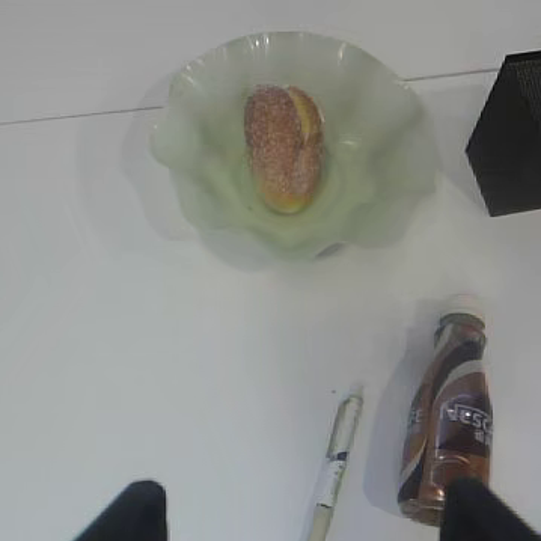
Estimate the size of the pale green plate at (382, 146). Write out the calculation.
True size ≈ 21.9 cm
Edges: (169, 99), (431, 191)
Size in the image = √((431 − 169)² + (191 − 99)²) = 278 px
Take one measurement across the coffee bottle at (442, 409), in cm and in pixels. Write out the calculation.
True size ≈ 5.2 cm
Edges: (412, 406), (491, 415)
Size in the image = √((491 − 412)² + (415 − 406)²) = 80 px
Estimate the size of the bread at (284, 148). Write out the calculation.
True size ≈ 9.7 cm
Edges: (284, 88), (284, 213)
Size in the image = 213 − 88 = 125 px
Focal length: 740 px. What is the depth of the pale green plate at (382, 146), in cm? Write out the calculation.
Distance = focal length × true size ÷ size in the image = 740 × 21.9 ÷ 278 = 58.3 cm
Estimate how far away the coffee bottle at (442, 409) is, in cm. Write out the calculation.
Distance = focal length × true size ÷ size in the image = 740 × 5.2 ÷ 80 = 48.1 cm
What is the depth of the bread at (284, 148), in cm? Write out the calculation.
Distance = focal length × true size ÷ size in the image = 740 × 9.7 ÷ 125 = 57.4 cm
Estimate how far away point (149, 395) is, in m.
0.536
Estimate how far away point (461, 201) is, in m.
0.624
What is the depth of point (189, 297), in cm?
57.0
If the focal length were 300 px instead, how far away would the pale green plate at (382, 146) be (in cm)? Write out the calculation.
Distance = focal length × true size ÷ size in the image = 300 × 21.9 ÷ 278 = 23.6 cm
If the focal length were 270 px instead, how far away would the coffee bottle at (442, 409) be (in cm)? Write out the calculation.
Distance = focal length × true size ÷ size in the image = 270 × 5.2 ÷ 80 = 17.6 cm
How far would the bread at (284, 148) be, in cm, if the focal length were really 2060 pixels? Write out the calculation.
Distance = focal length × true size ÷ size in the image = 2060 × 9.7 ÷ 125 = 159.9 cm
